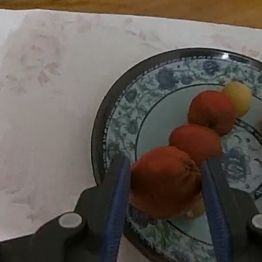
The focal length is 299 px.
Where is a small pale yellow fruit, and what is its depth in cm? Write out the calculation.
Location: (238, 94)
Endpoints: (231, 81), (248, 110)
Size in pixels = sqrt((248 - 231)^2 + (110 - 81)^2) = 34 px
True size: about 2.4 cm
Distance = focal length * true size / size in pixels = 299 * 2.4 / 34 = 21.1 cm
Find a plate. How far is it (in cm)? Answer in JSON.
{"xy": [122, 96], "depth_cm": 19.4}
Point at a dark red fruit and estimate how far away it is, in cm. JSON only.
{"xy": [164, 181], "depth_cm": 11.0}
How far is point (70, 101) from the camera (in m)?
0.20
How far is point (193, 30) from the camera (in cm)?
28.2
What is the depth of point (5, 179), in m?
0.15
